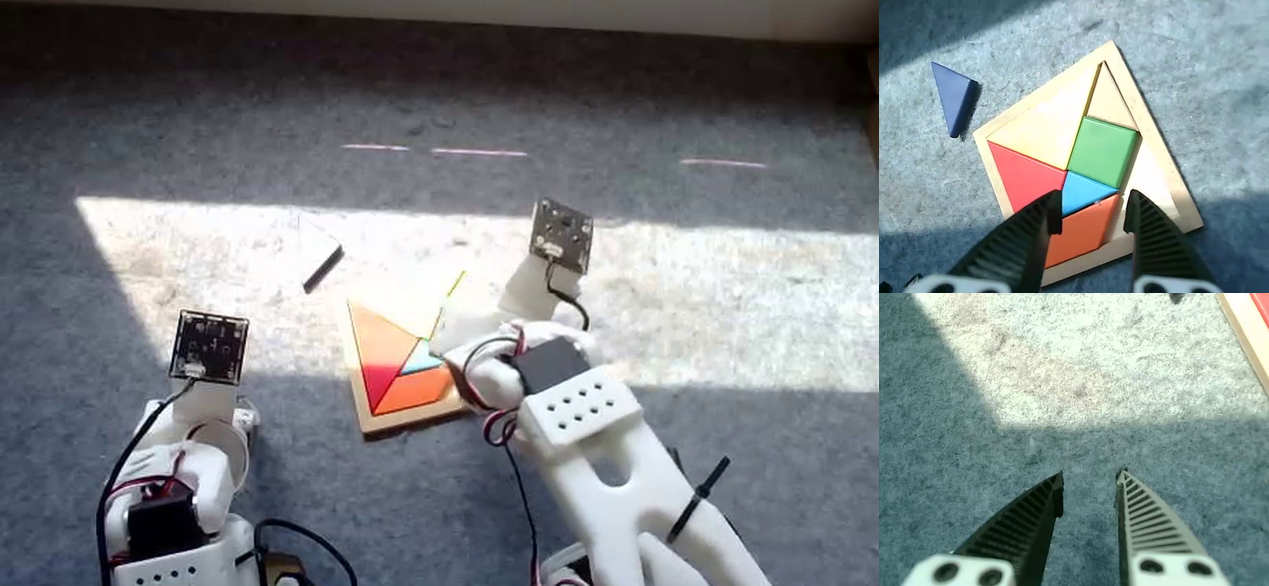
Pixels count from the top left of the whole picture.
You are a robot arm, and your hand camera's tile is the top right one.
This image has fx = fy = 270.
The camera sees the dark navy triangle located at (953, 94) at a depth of 21.6 centimeters.
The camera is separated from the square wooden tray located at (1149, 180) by 16.4 centimeters.
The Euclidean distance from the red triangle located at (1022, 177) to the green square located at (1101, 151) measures 6.0 centimeters.
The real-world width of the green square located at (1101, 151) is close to 3.6 centimeters.
